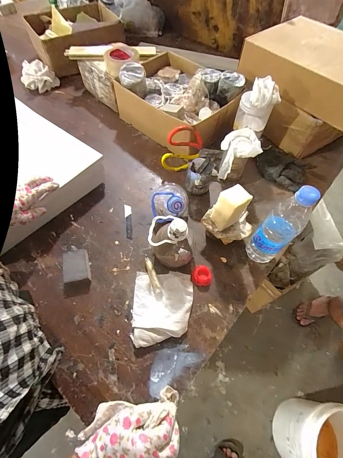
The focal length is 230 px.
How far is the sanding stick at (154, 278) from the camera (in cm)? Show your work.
Edge pixels: (145, 257), (160, 298)
Actual span ≈ 9.5 cm
Span in pixels = √((160 − 145)² + (298 − 257)²) = 44 px
Distance from the camera = focal length × actual span / span in pixels = 230 × 9.5 / 44 = 49.7 cm
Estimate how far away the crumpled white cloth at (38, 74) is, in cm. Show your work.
Edge pixels: (20, 79), (59, 80)
Actual span ≈ 14.5 cm
Span in pixels = √((59 − 20)² + (80 − 79)²) = 39 px
Distance from the camera = focal length × actual span / span in pixels = 230 × 14.5 / 39 = 85.5 cm
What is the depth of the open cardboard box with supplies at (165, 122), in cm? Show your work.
Edge pixels: (114, 79), (212, 144)
Actual span ≈ 36.2 cm
Span in pixels = √((212 − 114)² + (144 − 79)²) = 118 px
Distance from the camera = focal length × actual span / span in pixels = 230 × 36.2 / 118 = 70.6 cm
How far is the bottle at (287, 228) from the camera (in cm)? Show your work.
Edge pixels: (249, 258), (318, 189)
Actual span ≈ 19.0 cm
Span in pixels = √((318 − 249)² + (258 − 189)²) = 98 px
Distance from the camera = focal length × actual span / span in pixels = 230 × 19.0 / 98 = 44.6 cm
